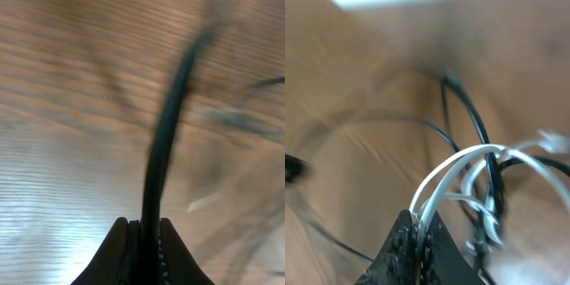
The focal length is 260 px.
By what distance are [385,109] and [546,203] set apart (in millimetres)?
333

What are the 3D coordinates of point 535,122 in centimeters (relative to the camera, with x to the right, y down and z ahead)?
(13.1, -2.5, 32.2)

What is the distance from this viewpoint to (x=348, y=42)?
2.238 ft

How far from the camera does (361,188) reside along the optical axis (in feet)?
1.627

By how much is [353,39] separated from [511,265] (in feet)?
2.057

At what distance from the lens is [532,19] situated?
35.8 cm

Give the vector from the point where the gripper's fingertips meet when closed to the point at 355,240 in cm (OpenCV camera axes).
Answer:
(-12.9, 14.8, 37.5)

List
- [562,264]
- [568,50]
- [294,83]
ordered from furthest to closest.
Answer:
1. [294,83]
2. [568,50]
3. [562,264]

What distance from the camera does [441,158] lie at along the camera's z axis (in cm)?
39.6

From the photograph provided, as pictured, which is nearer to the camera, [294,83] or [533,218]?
[533,218]

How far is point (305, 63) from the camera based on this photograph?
805 mm

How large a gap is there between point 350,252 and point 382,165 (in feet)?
0.576

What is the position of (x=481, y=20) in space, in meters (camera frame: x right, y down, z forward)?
(0.086, -0.194, 0.413)

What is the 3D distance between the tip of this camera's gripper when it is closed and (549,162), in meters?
0.250

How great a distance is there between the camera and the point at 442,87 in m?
0.430

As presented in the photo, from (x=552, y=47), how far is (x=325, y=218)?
521mm

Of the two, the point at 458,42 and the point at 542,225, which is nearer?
the point at 542,225

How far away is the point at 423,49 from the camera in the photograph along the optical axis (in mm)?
483

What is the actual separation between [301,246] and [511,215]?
0.502 m

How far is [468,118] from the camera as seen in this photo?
1.258 feet

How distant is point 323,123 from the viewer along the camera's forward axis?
65.8cm

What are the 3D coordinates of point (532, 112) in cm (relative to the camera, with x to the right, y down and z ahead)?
(13.0, -3.7, 32.7)

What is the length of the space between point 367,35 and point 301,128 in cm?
33.5

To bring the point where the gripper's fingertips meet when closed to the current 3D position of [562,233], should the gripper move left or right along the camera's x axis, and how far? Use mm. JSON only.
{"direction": "right", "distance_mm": 146}

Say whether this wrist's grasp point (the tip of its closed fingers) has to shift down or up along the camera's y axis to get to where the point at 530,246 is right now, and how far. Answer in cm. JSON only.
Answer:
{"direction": "down", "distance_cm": 8.1}

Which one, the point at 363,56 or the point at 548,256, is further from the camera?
the point at 363,56

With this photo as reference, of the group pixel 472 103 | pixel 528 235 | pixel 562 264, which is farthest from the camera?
pixel 472 103
